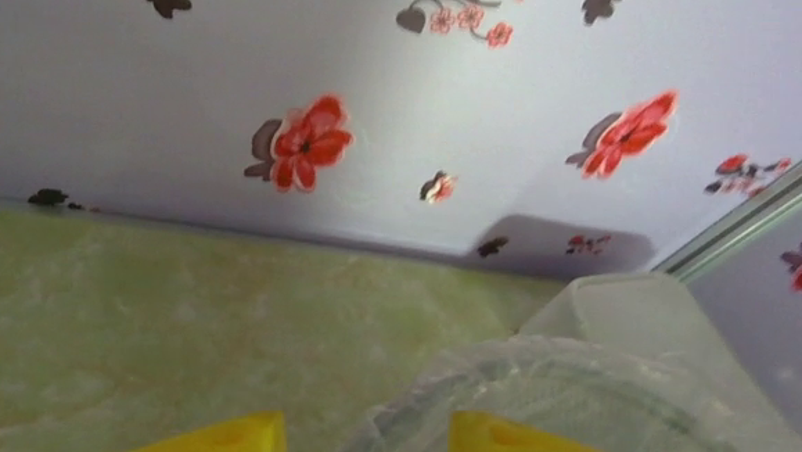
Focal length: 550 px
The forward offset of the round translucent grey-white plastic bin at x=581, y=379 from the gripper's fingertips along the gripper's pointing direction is 8 centimeters.
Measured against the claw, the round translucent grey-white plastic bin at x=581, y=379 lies right.
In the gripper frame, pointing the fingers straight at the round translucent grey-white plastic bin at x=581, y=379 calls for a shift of 8 centimeters to the right and 7 centimeters down.
